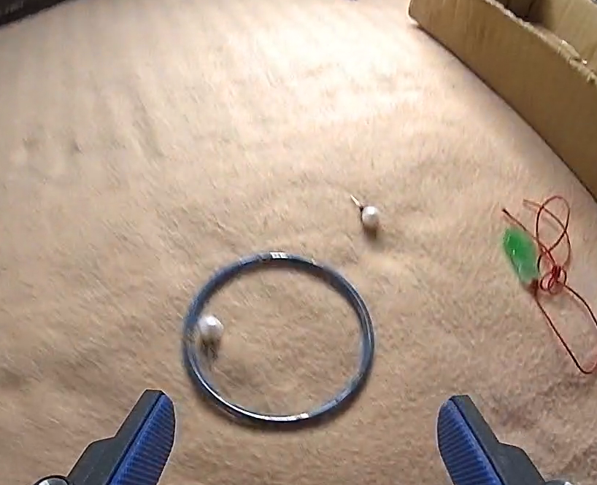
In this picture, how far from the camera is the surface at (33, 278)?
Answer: approximately 171 mm
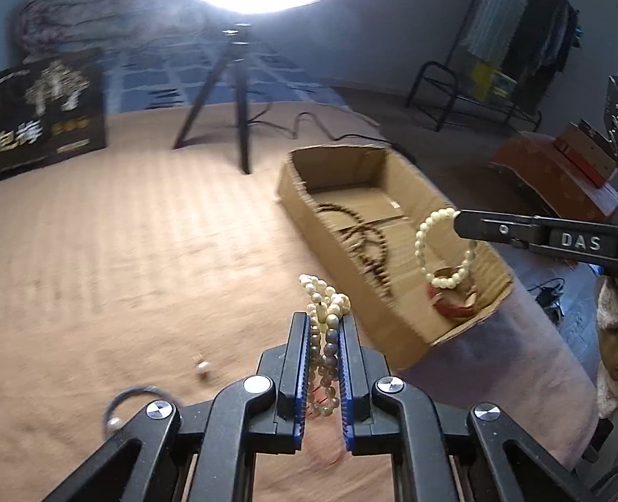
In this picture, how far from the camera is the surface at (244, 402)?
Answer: approximately 72 mm
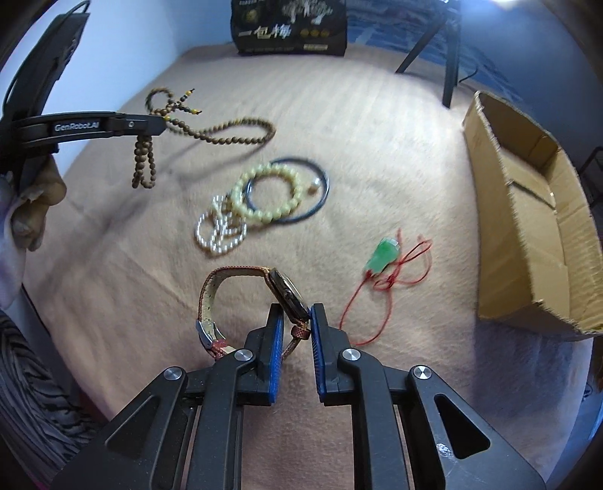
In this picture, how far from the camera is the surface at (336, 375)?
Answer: approximately 71 mm
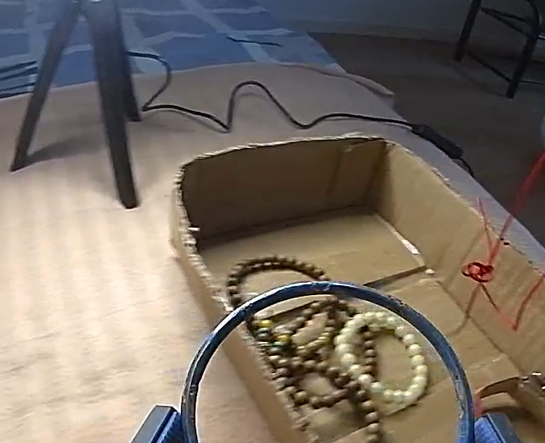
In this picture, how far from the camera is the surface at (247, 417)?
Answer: approximately 243 mm
